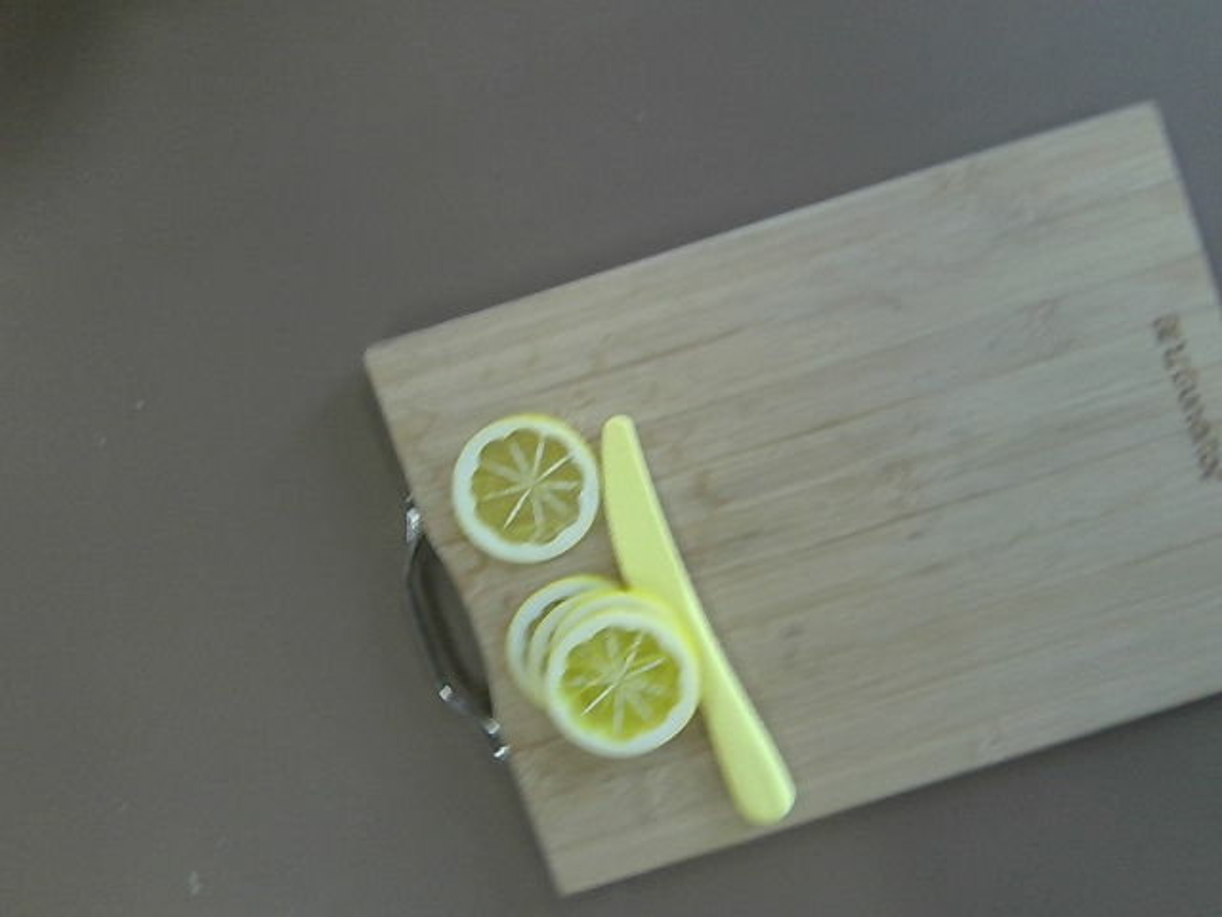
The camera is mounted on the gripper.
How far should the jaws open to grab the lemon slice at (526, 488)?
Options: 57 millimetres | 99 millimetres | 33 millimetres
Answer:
57 millimetres
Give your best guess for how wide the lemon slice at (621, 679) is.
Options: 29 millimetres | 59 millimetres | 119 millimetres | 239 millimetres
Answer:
59 millimetres
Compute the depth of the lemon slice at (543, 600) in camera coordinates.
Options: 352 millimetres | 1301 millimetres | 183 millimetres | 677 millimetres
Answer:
352 millimetres
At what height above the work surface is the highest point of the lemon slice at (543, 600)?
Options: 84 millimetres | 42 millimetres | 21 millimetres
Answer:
21 millimetres
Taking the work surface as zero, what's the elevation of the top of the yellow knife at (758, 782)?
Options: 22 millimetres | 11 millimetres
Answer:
22 millimetres
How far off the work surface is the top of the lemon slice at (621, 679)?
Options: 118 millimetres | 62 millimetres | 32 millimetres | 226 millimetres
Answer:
32 millimetres
